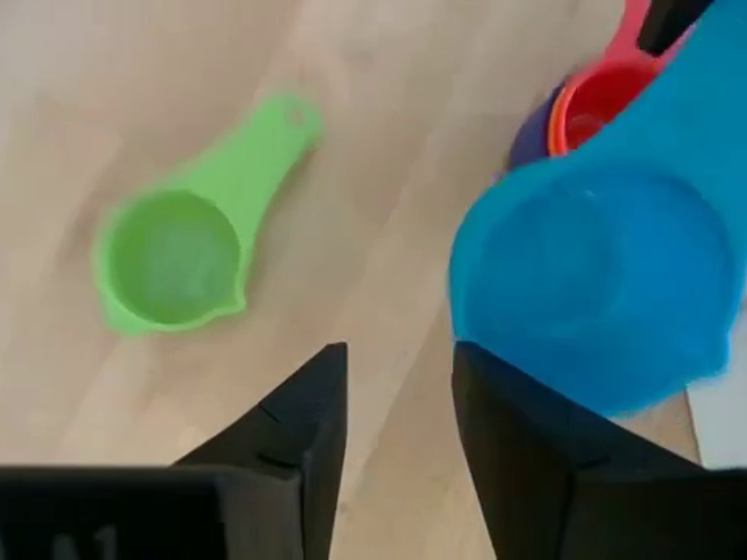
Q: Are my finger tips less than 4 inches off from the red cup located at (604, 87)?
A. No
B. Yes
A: A. No
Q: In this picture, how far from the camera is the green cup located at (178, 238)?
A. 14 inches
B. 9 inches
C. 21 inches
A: B. 9 inches
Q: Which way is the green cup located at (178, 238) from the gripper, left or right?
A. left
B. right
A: A. left
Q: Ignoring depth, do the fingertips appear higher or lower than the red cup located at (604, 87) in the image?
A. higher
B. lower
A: B. lower
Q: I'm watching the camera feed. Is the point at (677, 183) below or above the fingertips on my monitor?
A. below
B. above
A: B. above
